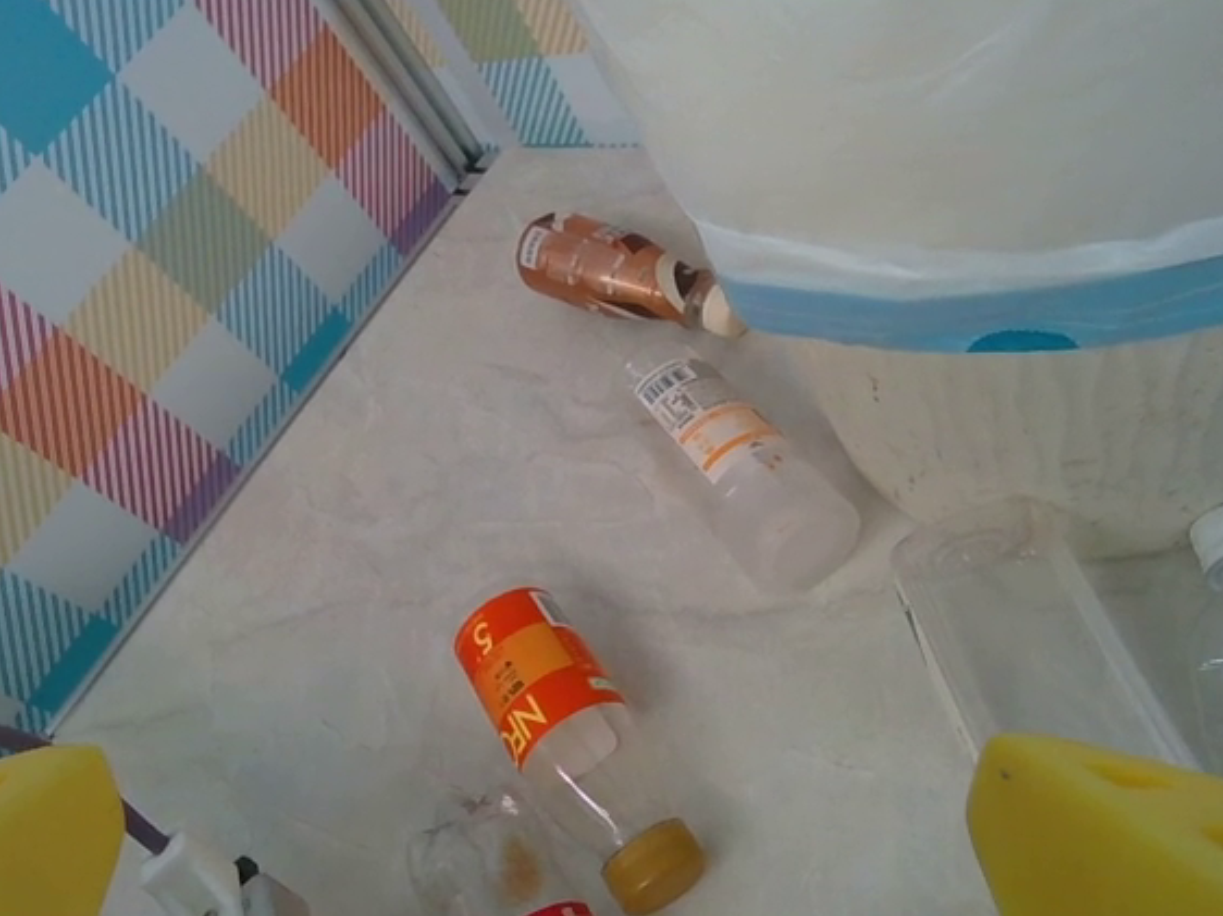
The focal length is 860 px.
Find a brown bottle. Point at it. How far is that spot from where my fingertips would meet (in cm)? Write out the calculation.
Where the fingertips would meet: pixel (541, 784), depth ≈ 9.3 cm
Brown bottle: pixel (601, 270), depth ≈ 54.1 cm
Ahead = object depth - fingertip depth = 54.1 - 9.3 = 44.8 cm
Right of the fingertips ≈ 4.5 cm
Down from the fingertips ≈ -15.6 cm
Distance = √(ahead² + right² + down²) = √(44.8² + 4.5² + (-15.6)²) = 47.7 cm
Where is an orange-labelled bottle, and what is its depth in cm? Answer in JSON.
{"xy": [551, 697], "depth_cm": 37.8}
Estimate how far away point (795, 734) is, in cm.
37.4
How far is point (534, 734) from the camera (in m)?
0.37
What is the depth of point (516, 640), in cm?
40.1
